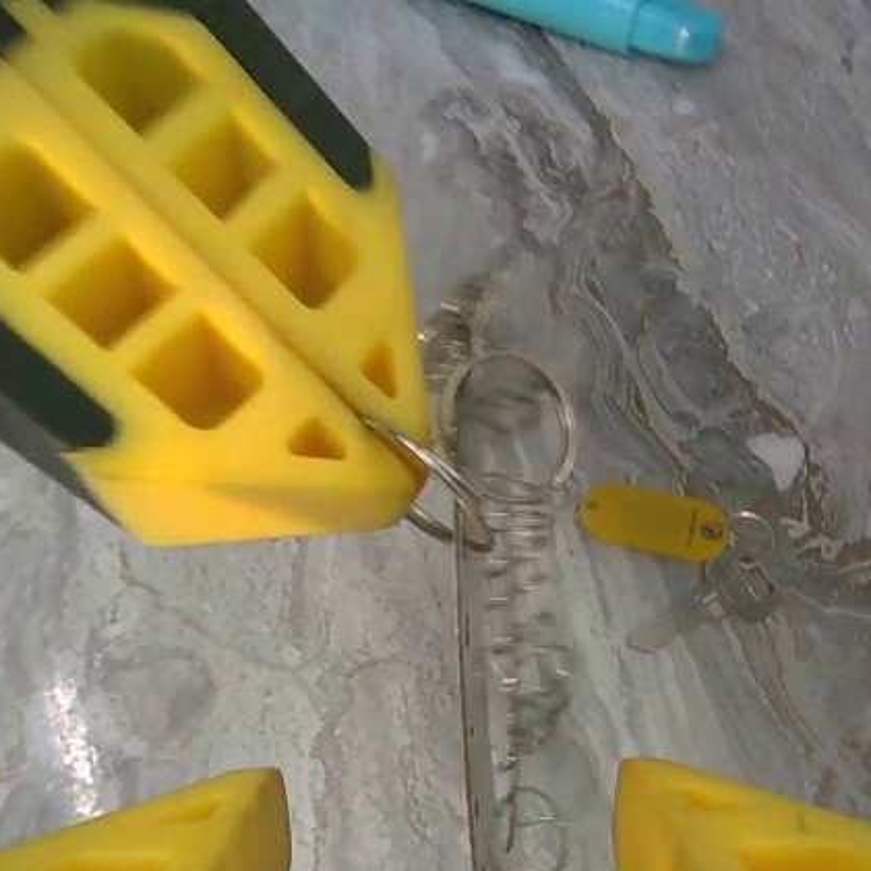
**Left or right in the image: which way should the silver key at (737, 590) be moved to line up with the gripper?**
left

**which direction does the yellow tag need to go to line up with the gripper, right or left as seen in the picture?**
left

**After the gripper moves 400 mm in its pointing direction, are the fingertips beyond the point level with the silver key? True or false?**
true

